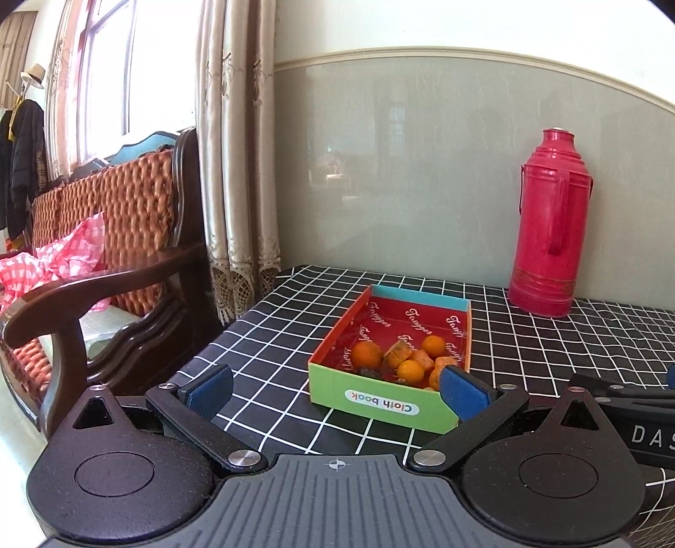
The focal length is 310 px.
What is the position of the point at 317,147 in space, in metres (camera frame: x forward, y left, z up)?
(0.705, 0.046, 0.346)

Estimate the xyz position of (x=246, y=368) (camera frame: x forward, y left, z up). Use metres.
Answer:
(0.396, 0.119, -0.102)

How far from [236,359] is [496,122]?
676mm

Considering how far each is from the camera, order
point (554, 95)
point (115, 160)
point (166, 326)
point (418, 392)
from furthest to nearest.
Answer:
point (115, 160) > point (166, 326) > point (554, 95) > point (418, 392)

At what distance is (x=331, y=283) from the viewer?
670 mm

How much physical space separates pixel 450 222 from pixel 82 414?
70.5 cm

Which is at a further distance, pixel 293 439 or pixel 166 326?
pixel 166 326

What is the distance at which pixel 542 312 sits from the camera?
0.51 metres

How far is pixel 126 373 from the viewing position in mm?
578

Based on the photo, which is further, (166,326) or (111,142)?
(111,142)

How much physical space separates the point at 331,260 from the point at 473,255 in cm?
34.7

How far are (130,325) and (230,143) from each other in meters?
0.49

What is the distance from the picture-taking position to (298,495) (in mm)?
50

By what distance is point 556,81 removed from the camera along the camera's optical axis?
17.60 inches

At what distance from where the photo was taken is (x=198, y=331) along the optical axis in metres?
0.80

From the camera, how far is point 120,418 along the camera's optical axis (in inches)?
2.57

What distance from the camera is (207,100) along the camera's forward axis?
588 mm

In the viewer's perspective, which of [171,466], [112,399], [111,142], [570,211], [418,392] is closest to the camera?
[171,466]

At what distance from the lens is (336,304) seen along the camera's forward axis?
57.3 centimetres

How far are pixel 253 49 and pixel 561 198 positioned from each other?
719 millimetres

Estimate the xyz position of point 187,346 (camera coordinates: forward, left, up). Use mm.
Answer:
(771, 399, -149)

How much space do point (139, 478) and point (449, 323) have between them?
1.589ft
